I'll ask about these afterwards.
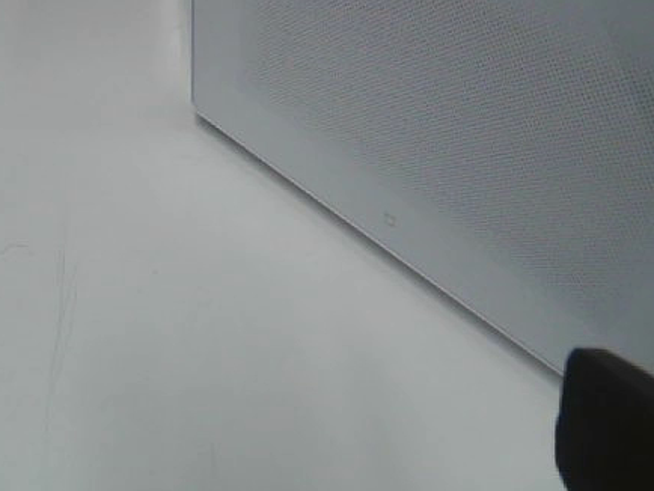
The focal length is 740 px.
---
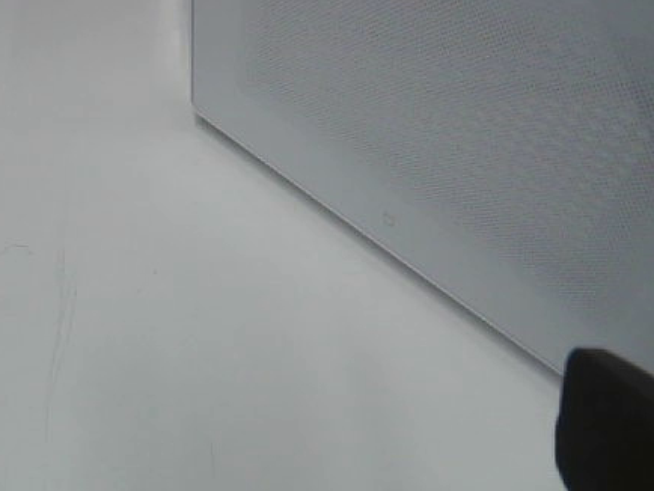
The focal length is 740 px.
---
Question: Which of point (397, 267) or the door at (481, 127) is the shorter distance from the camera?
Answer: door at (481, 127)

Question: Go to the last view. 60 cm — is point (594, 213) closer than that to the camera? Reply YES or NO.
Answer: YES

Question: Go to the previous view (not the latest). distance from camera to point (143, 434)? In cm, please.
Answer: 39

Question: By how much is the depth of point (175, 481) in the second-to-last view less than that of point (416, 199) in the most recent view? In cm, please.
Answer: 6

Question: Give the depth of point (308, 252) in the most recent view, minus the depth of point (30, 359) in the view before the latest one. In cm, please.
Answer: 8

